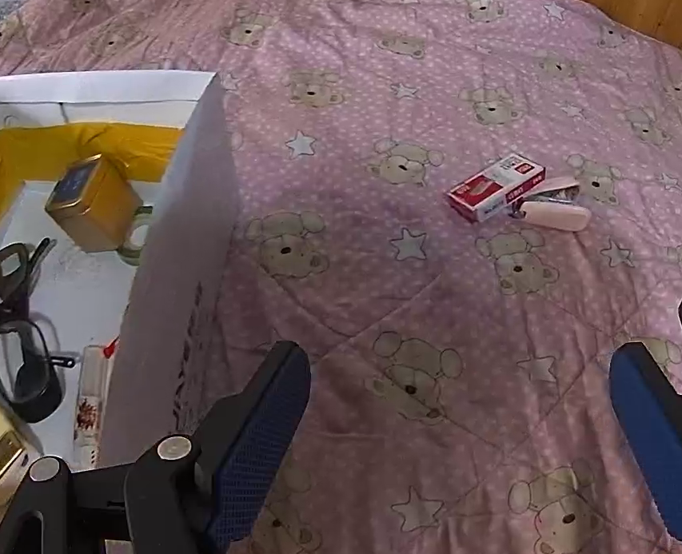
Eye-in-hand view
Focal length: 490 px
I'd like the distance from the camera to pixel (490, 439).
28 cm

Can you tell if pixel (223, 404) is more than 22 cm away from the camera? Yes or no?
no

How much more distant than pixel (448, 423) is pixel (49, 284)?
5 cm

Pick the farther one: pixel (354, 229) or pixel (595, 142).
pixel (595, 142)

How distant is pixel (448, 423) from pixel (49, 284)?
30 cm

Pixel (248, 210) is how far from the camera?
37 cm

